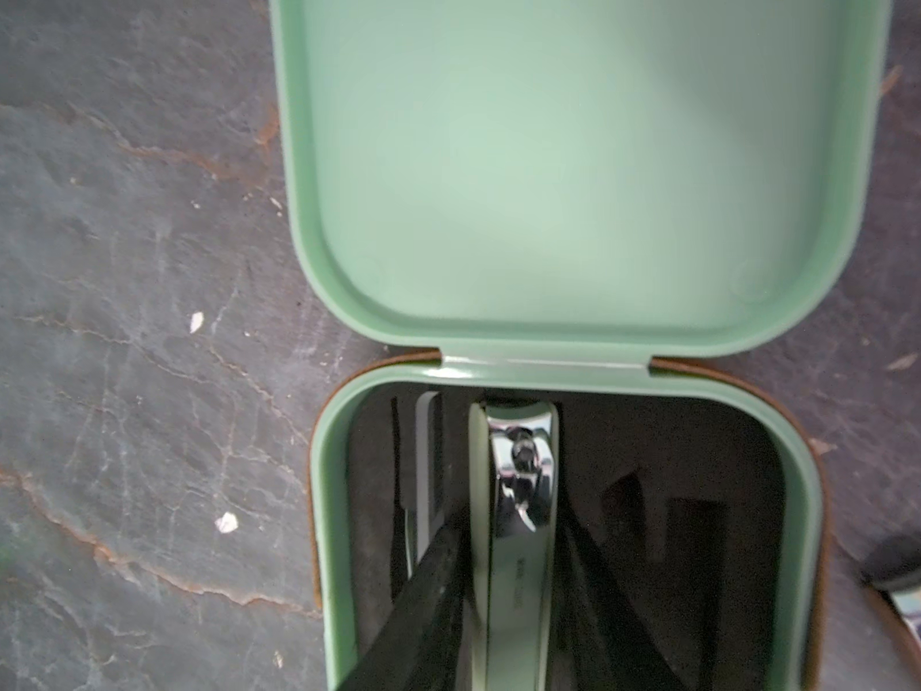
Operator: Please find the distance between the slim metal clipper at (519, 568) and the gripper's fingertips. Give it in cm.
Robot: 1.2 centimeters.
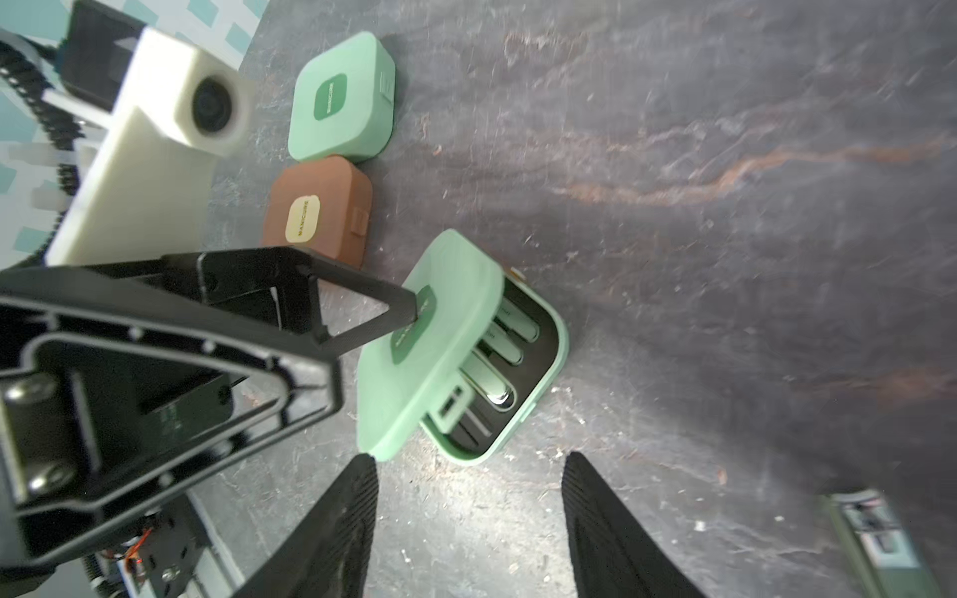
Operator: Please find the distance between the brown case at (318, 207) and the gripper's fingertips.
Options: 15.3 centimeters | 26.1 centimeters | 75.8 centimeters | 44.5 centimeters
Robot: 26.1 centimeters
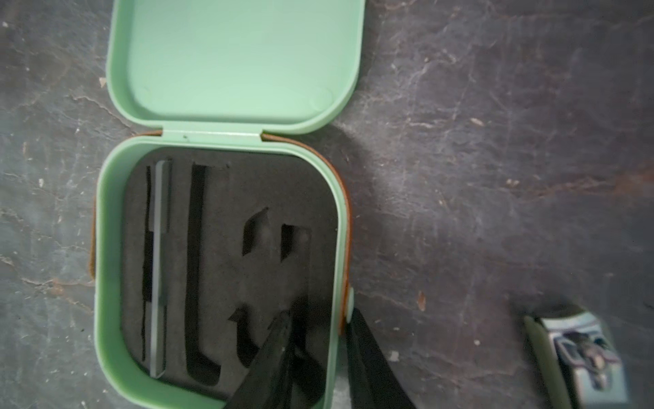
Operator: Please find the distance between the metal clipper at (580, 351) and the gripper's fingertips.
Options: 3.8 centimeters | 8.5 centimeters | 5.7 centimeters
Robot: 8.5 centimeters
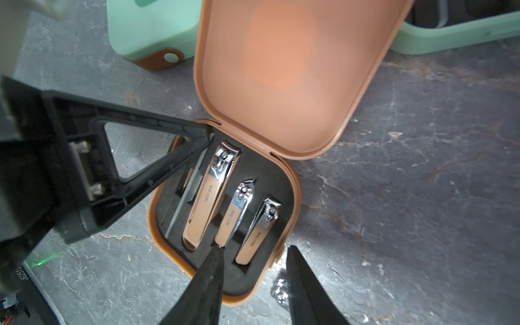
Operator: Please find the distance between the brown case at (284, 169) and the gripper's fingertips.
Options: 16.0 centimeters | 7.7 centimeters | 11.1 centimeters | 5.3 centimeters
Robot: 5.3 centimeters
